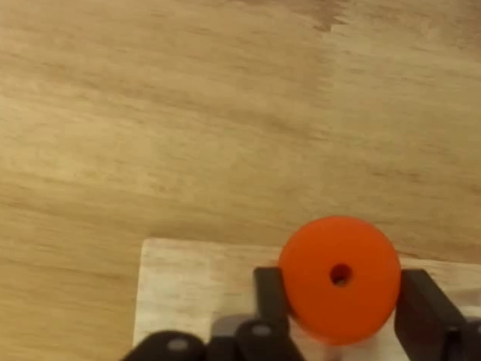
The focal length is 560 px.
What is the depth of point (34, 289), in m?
0.196
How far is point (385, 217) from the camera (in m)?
0.210
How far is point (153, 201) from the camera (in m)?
0.204
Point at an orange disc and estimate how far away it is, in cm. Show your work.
Position in the image: (340, 249)
Edge pixels: (326, 217), (360, 342)
Size in pixels = sqrt((360 - 326)^2 + (342 - 217)^2) = 130 px
Actual size ≈ 3.7 cm
Distance = focal length * actual size / size in pixels = 560 * 3.7 / 130 = 15.9 cm
